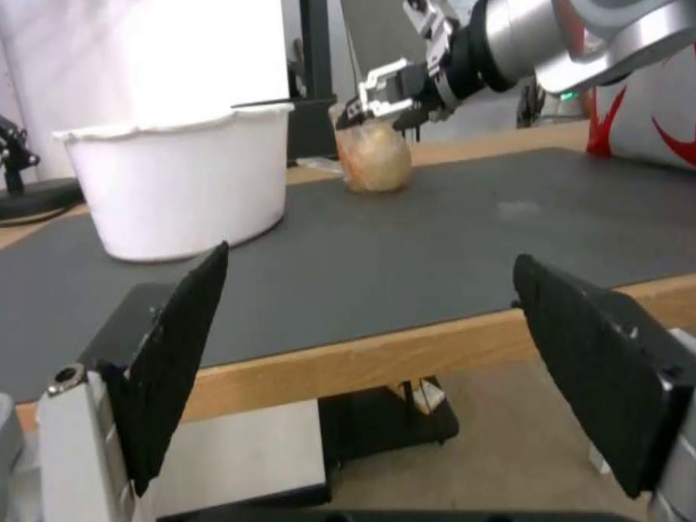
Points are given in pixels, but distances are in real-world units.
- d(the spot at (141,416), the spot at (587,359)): 11.0 centimeters
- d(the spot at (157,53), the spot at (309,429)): 81.4 centimeters
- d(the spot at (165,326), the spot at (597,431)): 11.1 centimeters
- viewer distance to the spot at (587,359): 9.6 centimeters
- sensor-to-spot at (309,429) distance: 109.5 centimeters
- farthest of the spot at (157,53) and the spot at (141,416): the spot at (157,53)
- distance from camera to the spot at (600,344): 9.1 centimeters
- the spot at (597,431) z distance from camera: 9.3 centimeters
